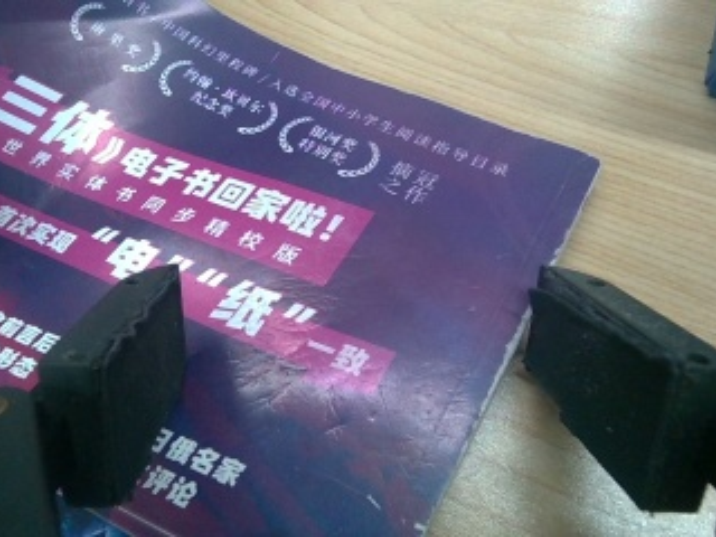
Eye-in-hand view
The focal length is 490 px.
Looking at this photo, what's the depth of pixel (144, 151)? 12.8cm
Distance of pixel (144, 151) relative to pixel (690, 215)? 13.9cm
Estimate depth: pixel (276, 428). 9.2cm
